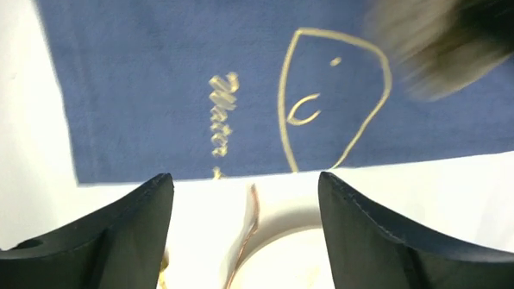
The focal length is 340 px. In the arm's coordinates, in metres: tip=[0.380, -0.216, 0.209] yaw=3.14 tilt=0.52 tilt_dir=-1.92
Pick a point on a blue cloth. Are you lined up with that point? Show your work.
Blue cloth: at (189, 8)
Where the gripper would land: (209, 85)
Error right in the picture: about -0.014 m
Error up in the picture: about 0.069 m
Picture right, in the arm's axes = (cos(yaw), sin(yaw)) = (cos(3.14), sin(3.14)) = (-1.000, 0.002)
Picture up, in the arm's axes = (-sin(yaw), cos(yaw)) = (-0.002, -1.000)
Move = error right * picture right + error up * picture up = -0.014 * (-1.000, 0.002) + 0.069 * (-0.002, -1.000) = (0.014, -0.069) m
Target = tip + move = (0.380, -0.216) + (0.014, -0.069) = (0.394, -0.285) m
Length of the move = sqrt(0.014^2 + (-0.069)^2) = 0.070 m
Lined up (within 0.02 m)? 0.070 >= 0.02, so no
